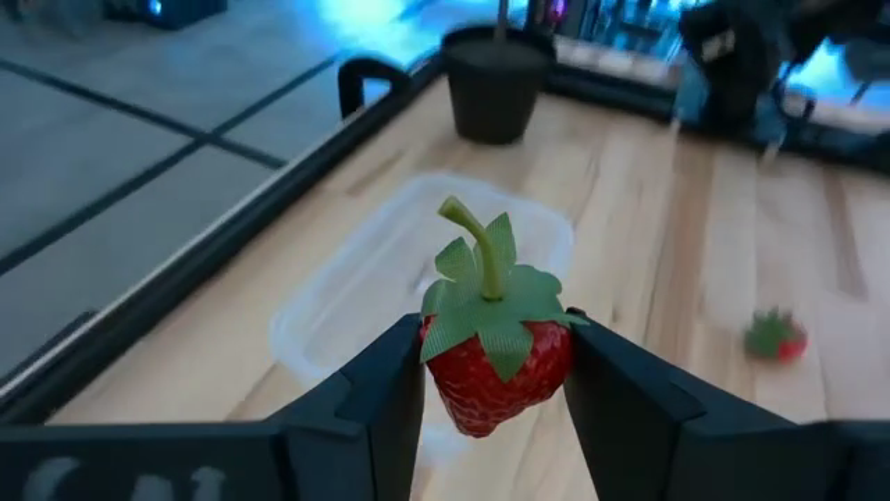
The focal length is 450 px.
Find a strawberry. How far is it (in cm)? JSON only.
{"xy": [495, 334], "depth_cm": 8.7}
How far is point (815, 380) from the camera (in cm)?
31.5
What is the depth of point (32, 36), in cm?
269.8
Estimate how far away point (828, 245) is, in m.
0.412
